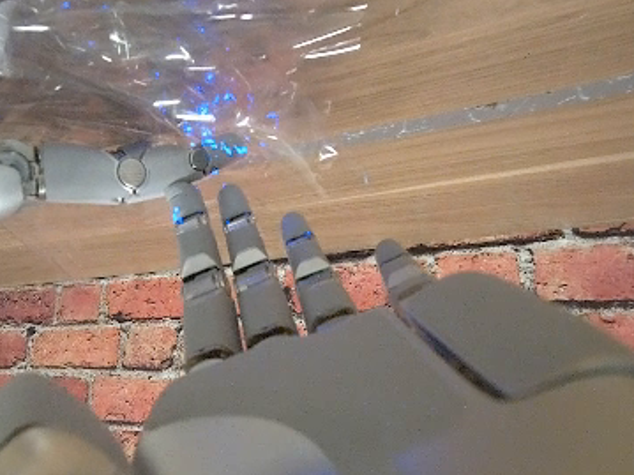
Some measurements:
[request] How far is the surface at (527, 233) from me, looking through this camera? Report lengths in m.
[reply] 0.525 meters
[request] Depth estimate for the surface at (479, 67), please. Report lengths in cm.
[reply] 23.7 centimeters
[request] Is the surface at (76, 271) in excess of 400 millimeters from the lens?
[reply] Yes
